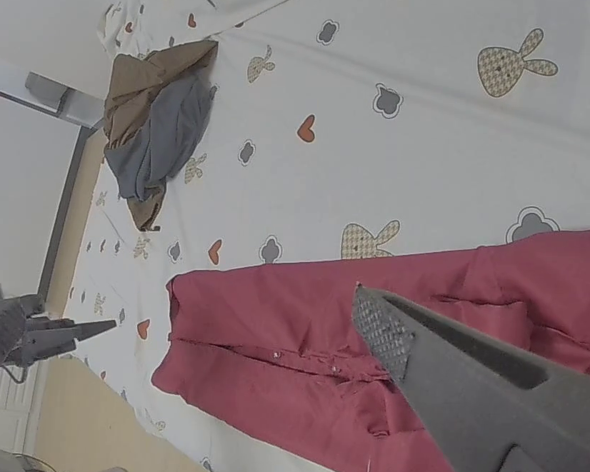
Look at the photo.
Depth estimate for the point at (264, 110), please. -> 63.9 cm.
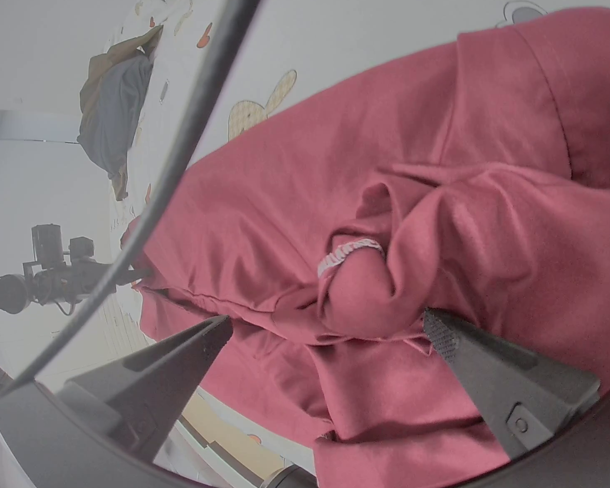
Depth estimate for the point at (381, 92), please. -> 7.6 cm.
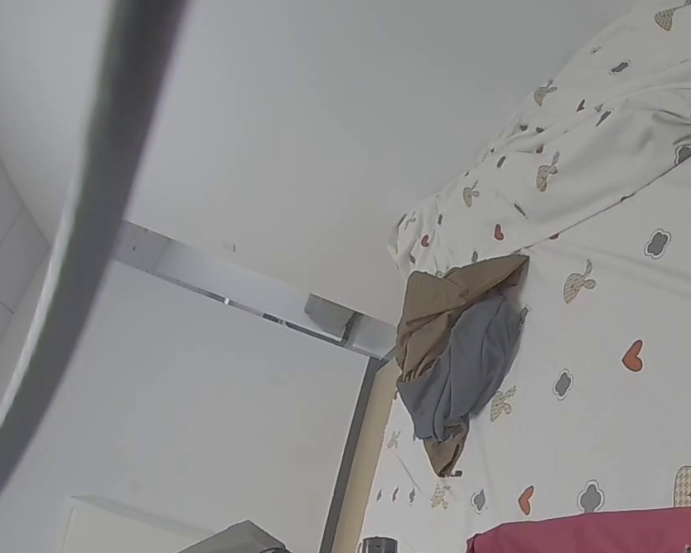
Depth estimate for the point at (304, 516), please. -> 307.5 cm.
